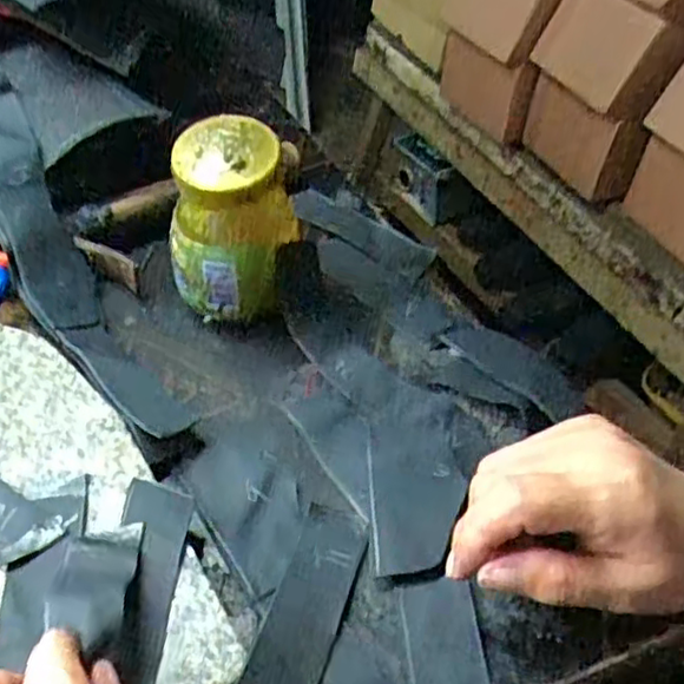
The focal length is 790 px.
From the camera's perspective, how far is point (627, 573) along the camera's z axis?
292 mm

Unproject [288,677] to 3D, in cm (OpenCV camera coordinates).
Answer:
(-2.1, 13.0, 29.2)

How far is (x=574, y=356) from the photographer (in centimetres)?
120.9

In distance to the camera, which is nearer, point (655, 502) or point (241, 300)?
point (655, 502)

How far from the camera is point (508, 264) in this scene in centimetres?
126.0

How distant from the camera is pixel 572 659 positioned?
313mm

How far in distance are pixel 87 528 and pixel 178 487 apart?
5.3cm

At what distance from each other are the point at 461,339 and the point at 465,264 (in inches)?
37.37

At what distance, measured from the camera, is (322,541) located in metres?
0.342

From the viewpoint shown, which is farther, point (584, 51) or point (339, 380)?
point (584, 51)

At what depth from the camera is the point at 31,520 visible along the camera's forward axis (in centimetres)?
32.3

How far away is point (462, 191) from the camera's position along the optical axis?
135.1 cm

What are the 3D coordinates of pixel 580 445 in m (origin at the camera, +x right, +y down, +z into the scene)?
(0.094, 0.042, 0.319)

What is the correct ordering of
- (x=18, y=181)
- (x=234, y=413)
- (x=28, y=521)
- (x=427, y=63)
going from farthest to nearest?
(x=427, y=63), (x=18, y=181), (x=234, y=413), (x=28, y=521)

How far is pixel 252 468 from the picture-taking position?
372 mm

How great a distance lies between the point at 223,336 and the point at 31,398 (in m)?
0.112

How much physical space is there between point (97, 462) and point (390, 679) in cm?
16.1

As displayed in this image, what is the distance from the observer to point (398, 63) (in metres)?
1.390

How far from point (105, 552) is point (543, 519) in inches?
6.78

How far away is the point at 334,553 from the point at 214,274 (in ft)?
0.547

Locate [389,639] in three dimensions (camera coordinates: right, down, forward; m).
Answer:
(0.019, 0.122, 0.313)

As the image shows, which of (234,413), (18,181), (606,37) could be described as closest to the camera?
(234,413)

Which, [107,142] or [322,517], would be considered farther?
[107,142]
